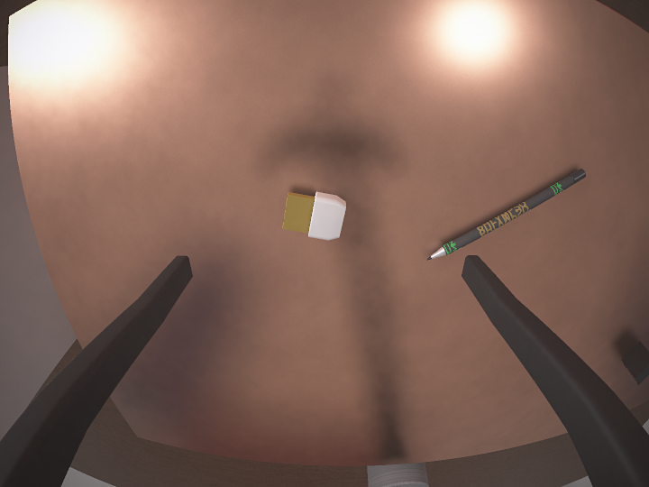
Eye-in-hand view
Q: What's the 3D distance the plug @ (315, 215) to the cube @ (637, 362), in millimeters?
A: Estimated: 440 millimeters.
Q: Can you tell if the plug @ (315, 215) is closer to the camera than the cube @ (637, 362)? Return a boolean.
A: True
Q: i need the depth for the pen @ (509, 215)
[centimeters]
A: Looks like 18.7 centimeters.
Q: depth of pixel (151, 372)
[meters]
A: Roughly 0.275 meters.
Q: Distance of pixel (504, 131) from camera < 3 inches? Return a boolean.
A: False
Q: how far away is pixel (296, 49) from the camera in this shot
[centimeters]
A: Close to 15.3 centimeters.
